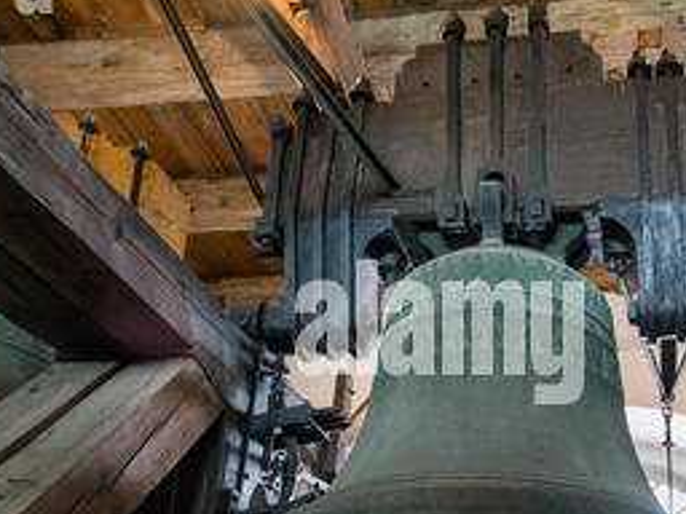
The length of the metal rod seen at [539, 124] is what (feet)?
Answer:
2.3 feet.
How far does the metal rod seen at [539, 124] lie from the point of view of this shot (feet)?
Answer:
15.0 feet.
